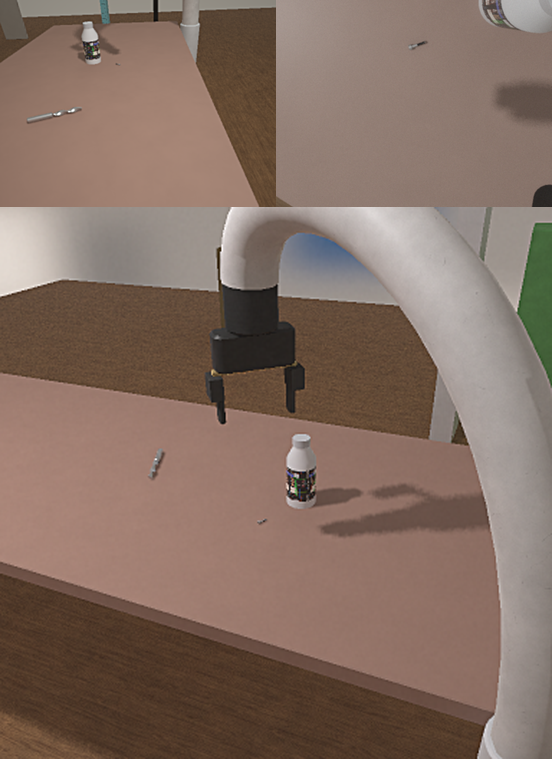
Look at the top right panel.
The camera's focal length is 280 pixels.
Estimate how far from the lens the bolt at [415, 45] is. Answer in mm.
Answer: 286 millimeters
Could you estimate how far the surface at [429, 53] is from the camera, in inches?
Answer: 11.5 inches
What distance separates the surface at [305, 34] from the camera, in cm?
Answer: 28.7 centimeters
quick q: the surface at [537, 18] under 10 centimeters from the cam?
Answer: nope
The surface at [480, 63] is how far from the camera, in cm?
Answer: 29.6 centimeters
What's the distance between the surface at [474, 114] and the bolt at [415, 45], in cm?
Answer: 10.0 centimeters
